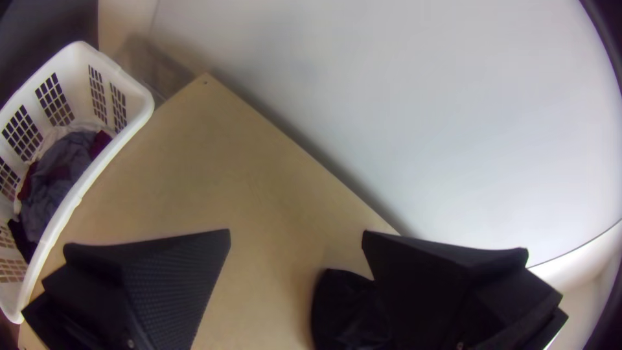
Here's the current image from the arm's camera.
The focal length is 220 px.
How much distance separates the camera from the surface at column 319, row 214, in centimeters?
Roughly 47.7 centimeters from the viewpoint.

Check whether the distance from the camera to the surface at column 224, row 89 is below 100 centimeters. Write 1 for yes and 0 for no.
1

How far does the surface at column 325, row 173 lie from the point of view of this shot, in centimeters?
53.0 centimeters from the camera.

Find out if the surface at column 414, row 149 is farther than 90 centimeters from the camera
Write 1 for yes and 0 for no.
0

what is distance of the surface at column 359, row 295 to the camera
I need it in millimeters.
It's about 414 millimeters away.

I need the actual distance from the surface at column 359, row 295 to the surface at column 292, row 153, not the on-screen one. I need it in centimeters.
Approximately 34.7 centimeters.

